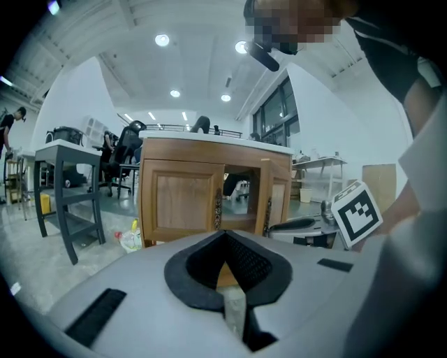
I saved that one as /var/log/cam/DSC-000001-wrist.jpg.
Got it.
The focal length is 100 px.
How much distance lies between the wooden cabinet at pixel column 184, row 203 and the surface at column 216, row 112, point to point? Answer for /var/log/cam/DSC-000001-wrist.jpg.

6.96 metres

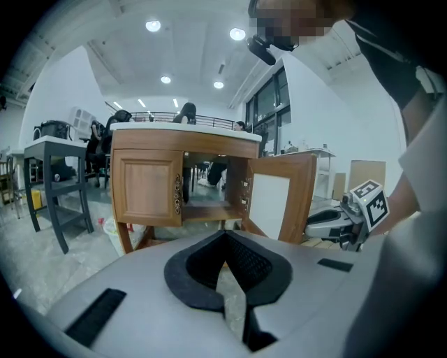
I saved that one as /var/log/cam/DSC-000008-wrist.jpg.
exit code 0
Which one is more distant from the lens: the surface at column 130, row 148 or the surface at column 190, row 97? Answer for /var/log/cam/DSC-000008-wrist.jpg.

the surface at column 190, row 97

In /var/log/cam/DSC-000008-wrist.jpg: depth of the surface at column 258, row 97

4.46 metres

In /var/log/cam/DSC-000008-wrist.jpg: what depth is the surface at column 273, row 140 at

3.59 metres

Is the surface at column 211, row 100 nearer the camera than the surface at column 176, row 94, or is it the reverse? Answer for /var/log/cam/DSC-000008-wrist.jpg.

the surface at column 176, row 94

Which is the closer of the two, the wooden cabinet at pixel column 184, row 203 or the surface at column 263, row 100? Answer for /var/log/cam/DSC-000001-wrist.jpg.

the wooden cabinet at pixel column 184, row 203

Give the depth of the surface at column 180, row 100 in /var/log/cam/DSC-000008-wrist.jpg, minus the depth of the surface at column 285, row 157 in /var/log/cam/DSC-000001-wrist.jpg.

4.54 metres

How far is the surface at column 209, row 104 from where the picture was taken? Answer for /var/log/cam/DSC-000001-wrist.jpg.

5.40 metres

